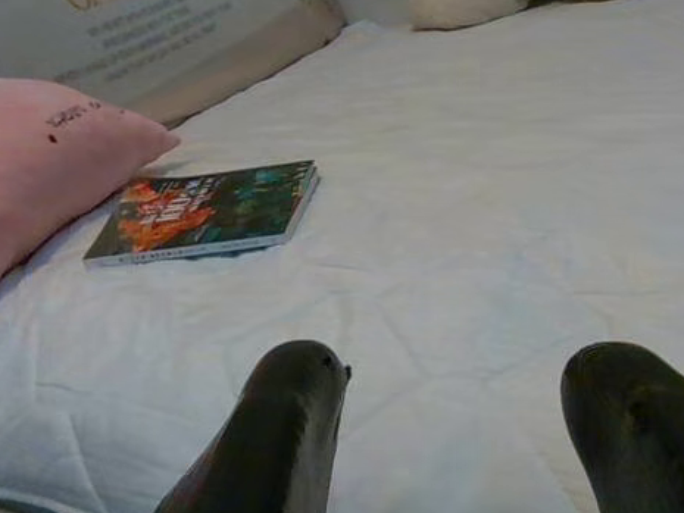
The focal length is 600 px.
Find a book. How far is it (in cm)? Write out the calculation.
Pixel: (205, 209)
Edge pixels: (104, 224), (305, 203)
Span in pixels = √((305 − 104)² + (224 − 203)²) = 202 px
Physical span ≈ 19.8 cm
Depth = focal length × physical span ÷ span in pixels = 600 × 19.8 ÷ 202 = 58.8 cm
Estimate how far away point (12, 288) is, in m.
0.53
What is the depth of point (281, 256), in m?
0.50
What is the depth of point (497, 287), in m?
0.40
